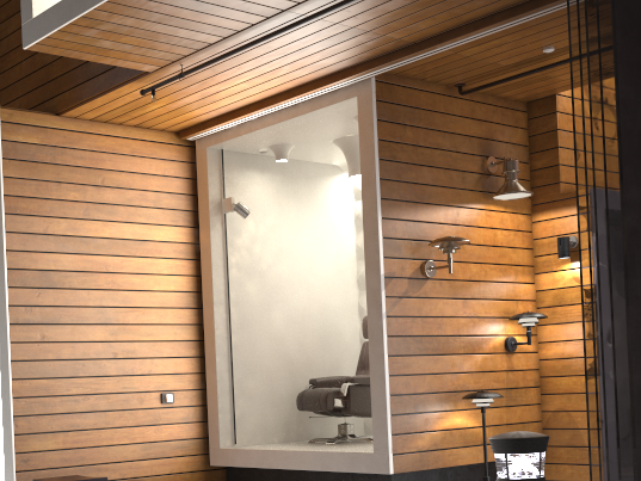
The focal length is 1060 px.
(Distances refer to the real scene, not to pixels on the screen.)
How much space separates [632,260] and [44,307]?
14.8 feet

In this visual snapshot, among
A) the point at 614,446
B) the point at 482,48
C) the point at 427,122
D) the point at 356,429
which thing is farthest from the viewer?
the point at 356,429

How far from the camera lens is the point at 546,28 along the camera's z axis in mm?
6799

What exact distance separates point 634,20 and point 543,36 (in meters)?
1.99

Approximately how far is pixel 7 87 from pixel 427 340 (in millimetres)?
3999

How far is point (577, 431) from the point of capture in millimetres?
8028

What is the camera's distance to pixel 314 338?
9280 mm

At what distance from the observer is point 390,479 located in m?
7.30

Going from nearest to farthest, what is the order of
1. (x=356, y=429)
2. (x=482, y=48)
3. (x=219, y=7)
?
1. (x=219, y=7)
2. (x=482, y=48)
3. (x=356, y=429)

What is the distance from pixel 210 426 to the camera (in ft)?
27.9

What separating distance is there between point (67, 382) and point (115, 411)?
19.0 inches

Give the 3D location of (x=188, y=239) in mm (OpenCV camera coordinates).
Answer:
(-1089, -10, 8705)

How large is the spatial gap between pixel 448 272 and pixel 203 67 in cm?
229

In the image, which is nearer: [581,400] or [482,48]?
[482,48]

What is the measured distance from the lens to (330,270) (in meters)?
9.51

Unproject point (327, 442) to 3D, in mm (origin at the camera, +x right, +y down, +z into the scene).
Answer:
(63, 1614, 8393)

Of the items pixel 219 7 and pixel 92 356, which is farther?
pixel 92 356

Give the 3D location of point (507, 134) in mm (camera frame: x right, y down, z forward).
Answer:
(1421, -793, 8383)

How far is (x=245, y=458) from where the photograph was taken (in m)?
8.16

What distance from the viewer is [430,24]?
6.58m

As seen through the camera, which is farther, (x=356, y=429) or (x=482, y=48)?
(x=356, y=429)

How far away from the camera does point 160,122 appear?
842 cm

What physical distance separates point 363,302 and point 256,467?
217 cm
